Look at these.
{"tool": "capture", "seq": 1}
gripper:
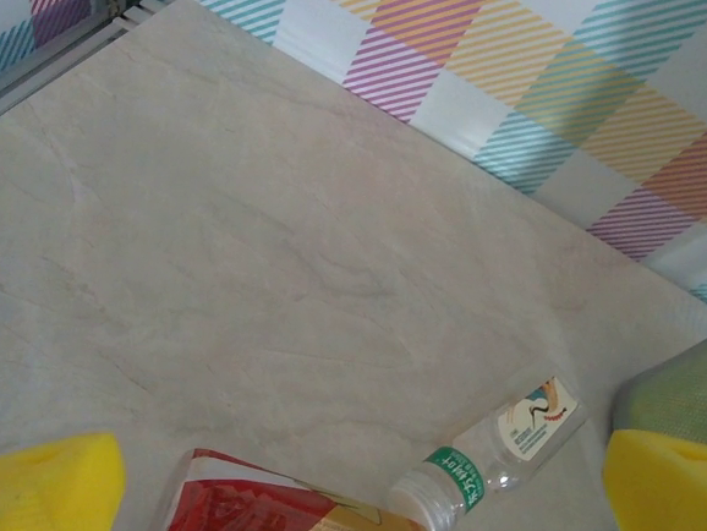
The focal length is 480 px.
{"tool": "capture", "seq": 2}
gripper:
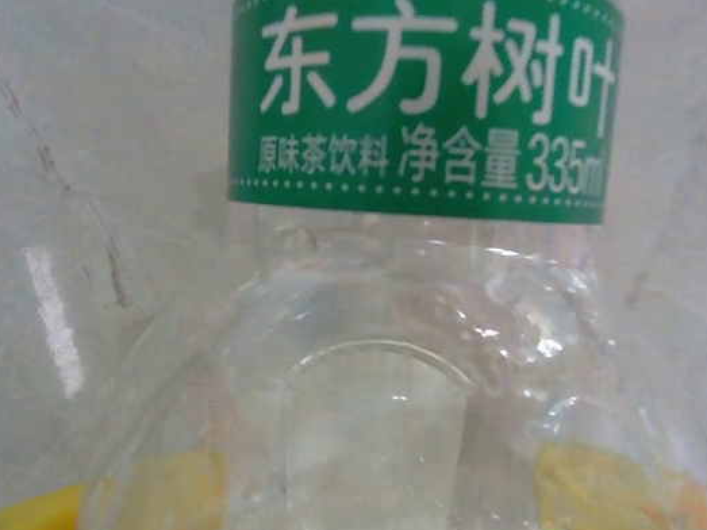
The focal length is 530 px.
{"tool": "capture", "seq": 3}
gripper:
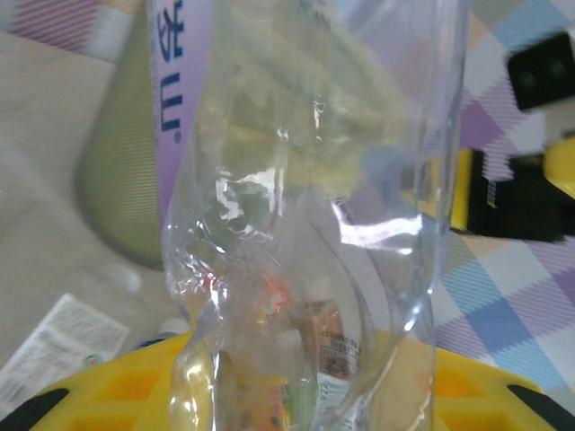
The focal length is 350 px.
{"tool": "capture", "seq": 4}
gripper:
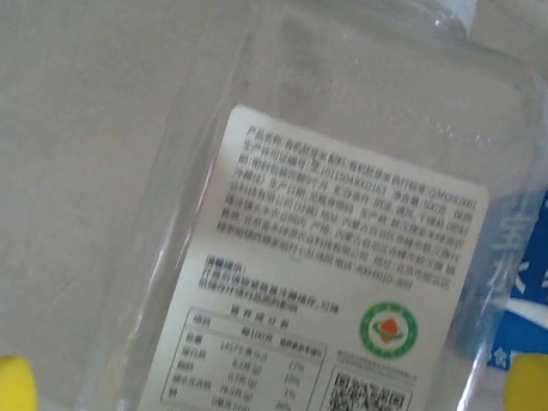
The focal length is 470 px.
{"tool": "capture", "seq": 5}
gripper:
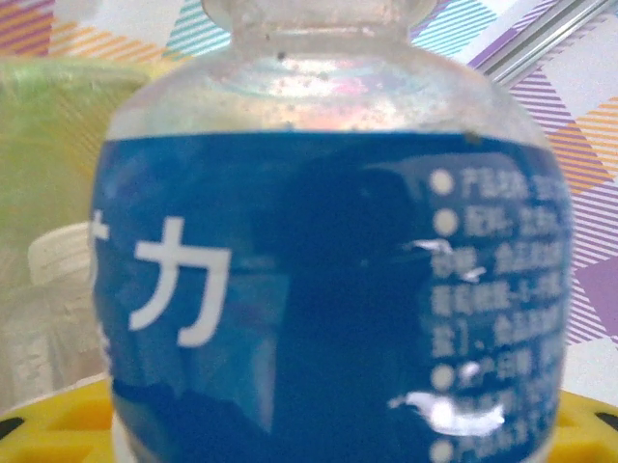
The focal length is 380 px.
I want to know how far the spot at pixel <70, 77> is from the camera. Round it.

0.14 metres

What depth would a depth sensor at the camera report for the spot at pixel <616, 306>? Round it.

0.46 metres

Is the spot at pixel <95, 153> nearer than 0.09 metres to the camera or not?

no

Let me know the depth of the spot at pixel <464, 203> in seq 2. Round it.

0.07 metres

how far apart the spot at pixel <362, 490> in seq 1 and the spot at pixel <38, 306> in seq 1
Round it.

0.23 metres

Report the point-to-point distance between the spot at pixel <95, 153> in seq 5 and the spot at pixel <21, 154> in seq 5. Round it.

0.03 metres

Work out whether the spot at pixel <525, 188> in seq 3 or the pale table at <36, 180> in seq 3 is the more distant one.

the pale table at <36, 180> in seq 3

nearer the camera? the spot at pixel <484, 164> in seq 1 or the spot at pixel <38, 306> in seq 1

the spot at pixel <38, 306> in seq 1

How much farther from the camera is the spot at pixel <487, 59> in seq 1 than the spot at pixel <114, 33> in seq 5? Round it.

0.17 metres

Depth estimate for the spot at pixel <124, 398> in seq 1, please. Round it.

0.28 metres

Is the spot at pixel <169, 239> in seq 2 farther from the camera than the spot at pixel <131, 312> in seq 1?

no

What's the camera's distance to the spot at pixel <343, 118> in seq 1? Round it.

0.52 metres

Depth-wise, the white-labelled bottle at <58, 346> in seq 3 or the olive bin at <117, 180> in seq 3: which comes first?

the white-labelled bottle

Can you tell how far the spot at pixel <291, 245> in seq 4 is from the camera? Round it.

0.10 metres

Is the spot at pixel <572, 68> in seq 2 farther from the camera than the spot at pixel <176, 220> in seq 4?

no

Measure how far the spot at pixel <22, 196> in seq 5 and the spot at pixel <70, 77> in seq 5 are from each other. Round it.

0.06 metres

